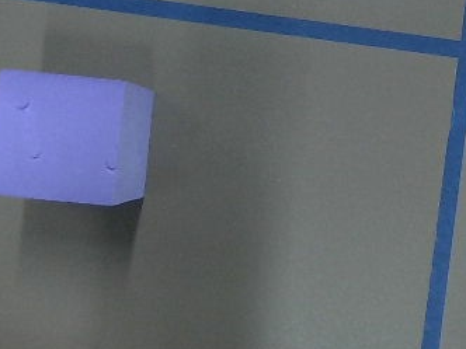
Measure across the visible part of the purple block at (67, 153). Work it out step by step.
True size ≈ 6.0 cm
Opposite edges: (63, 201), (76, 76)
Size in the image = √((76 − 63)² + (201 − 76)²) = 126 px
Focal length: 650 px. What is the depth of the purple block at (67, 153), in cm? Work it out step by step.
Depth = focal length × true size / size in the image = 650 × 6.0 / 126 = 31.0 cm
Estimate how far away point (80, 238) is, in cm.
36.8
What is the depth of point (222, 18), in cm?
37.4
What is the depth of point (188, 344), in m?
0.367
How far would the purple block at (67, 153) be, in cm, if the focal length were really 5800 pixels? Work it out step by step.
Depth = focal length × true size / size in the image = 5800 × 6.0 / 126 = 276.2 cm
